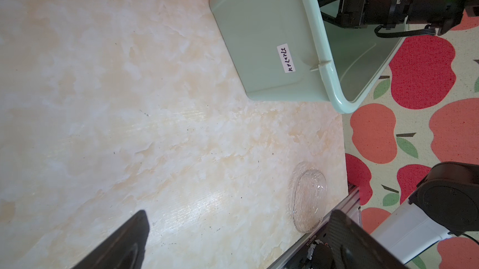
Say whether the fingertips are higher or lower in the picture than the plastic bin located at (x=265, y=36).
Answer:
The fingertips are lower in the picture.
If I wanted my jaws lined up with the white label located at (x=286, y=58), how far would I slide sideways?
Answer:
I'd say 6.8 centimeters to the right.
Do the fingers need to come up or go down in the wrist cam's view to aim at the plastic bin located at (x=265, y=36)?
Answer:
Up, in the image.
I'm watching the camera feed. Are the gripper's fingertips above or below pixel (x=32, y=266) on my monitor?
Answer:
The gripper's fingertips appear above pixel (x=32, y=266) in the frame.
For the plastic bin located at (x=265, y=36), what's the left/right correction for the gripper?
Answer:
Maybe 4.0 centimeters to the right.
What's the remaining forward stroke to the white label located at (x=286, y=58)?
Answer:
Around 20.1 centimeters to go.
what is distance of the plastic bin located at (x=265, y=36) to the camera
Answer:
26.7 centimeters, roughly.
